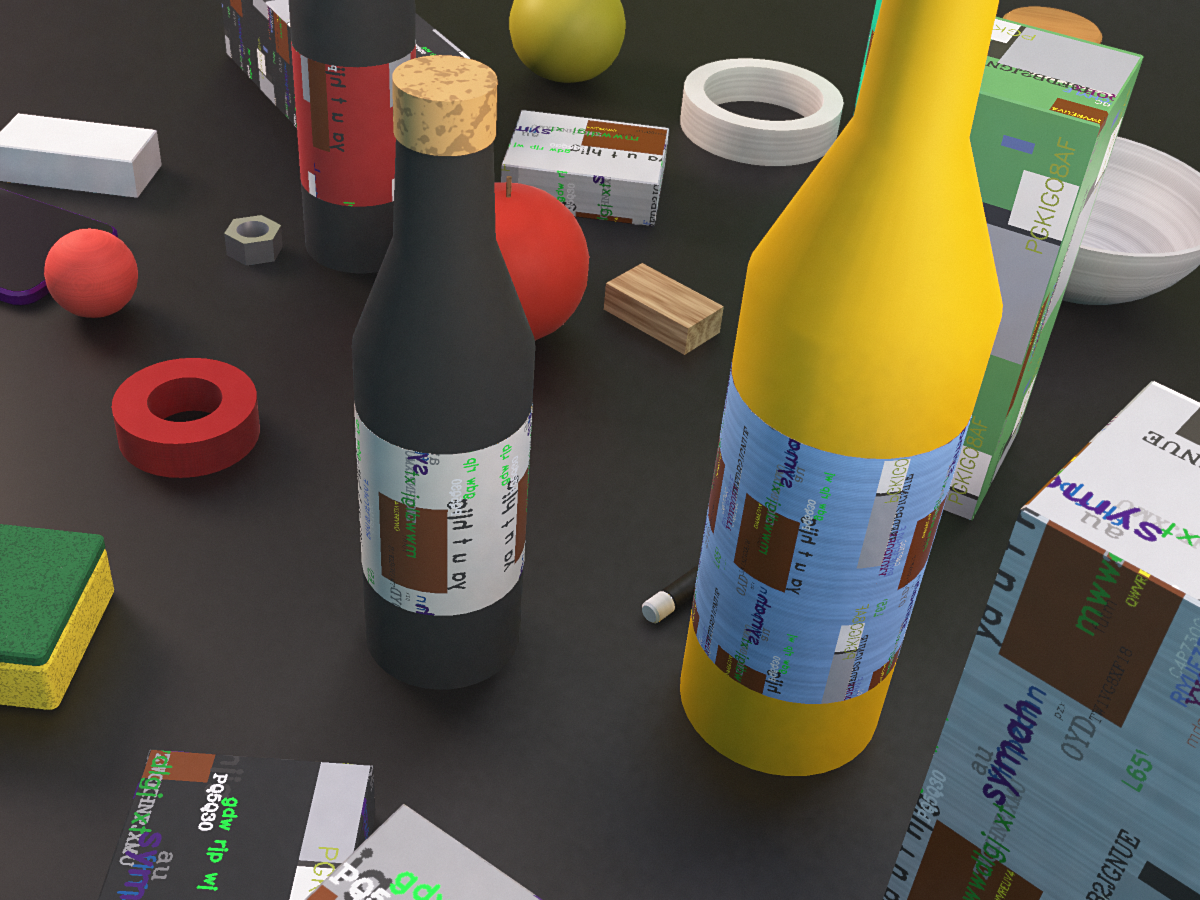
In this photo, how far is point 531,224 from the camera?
0.66 metres

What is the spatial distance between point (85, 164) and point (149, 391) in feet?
0.70

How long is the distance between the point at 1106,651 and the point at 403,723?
282 mm

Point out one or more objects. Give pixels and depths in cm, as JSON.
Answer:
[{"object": "nut", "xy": [253, 240], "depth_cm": 73.5}]

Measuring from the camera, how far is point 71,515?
58.8 cm

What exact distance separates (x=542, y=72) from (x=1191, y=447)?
0.66 m

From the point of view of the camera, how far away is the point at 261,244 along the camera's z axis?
736mm

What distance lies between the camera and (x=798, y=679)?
479 mm

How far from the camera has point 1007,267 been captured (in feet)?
1.81

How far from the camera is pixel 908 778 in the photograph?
51.5cm

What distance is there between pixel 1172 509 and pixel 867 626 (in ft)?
0.55

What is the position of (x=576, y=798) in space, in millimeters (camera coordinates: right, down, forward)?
(-8, 122, 497)

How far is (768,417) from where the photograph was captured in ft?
1.39

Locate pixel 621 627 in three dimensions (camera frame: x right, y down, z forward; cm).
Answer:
(0.9, 7.0, 56.2)

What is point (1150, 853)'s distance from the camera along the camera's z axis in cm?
32.7

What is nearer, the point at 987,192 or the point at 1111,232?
the point at 987,192

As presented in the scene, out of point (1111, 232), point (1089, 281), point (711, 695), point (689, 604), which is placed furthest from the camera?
point (1111, 232)

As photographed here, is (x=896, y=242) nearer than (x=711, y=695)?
Yes
